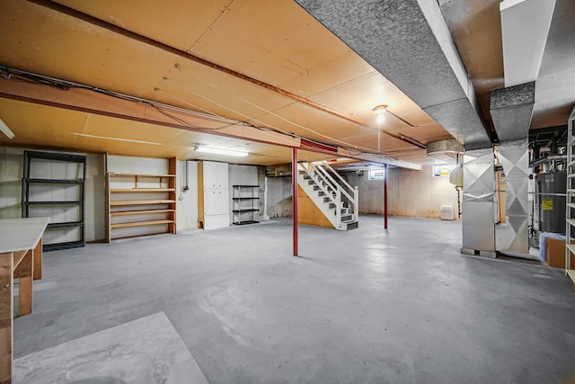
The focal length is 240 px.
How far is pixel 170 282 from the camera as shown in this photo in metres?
2.96

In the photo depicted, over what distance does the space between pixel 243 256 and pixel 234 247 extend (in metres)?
0.73

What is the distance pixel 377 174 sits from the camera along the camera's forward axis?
10.7m

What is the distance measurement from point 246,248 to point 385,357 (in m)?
3.40

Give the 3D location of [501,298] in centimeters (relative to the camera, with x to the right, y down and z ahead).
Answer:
(226, 112, 248)

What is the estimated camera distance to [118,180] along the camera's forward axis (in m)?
5.82

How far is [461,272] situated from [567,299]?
960mm

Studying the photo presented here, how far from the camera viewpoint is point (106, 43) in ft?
5.28

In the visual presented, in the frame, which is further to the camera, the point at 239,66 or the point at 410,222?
the point at 410,222

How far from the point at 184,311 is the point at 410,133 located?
4.33 metres

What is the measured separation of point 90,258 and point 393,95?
5305 mm

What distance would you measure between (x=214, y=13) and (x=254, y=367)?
218 centimetres

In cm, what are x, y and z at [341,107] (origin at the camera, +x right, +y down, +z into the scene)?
(66, -102, 285)

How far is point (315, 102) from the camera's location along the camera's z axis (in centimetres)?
270

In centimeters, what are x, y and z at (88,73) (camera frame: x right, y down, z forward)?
(-173, -103, 204)

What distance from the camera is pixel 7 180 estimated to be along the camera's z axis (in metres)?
4.61

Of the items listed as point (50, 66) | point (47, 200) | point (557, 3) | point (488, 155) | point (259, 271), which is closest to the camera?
point (557, 3)

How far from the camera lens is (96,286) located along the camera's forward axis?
2.87 meters

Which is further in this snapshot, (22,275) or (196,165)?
(196,165)

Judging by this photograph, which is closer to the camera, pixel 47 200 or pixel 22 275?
pixel 22 275

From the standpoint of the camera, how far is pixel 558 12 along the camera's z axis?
1379 mm

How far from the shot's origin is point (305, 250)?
4500 millimetres

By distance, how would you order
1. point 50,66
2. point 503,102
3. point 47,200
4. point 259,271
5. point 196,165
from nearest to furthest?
point 50,66, point 503,102, point 259,271, point 47,200, point 196,165
